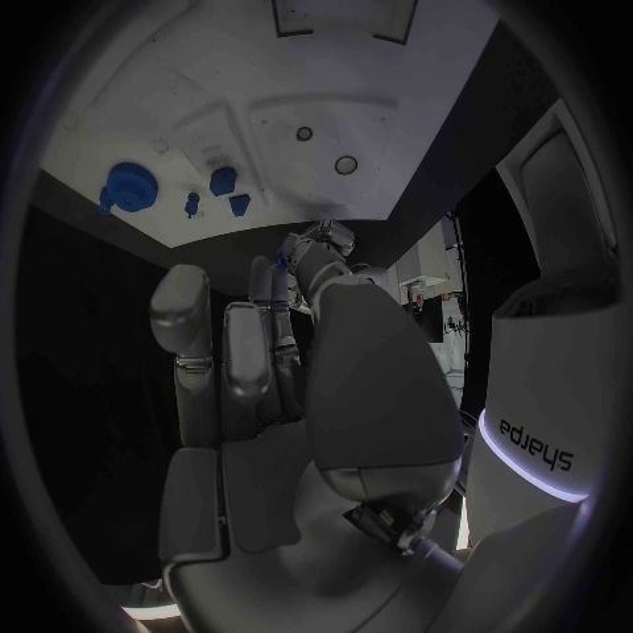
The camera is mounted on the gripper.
[request] quick check: point <402, 284> or point <387, 166> closer to cam?
[reply] Point <387, 166>.
[request] Farther one, point <422, 286> or point <387, 157>?
[reply] Point <422, 286>.
[request] Camera distance of point <387, 181>?
[reply] 17.2 centimeters.
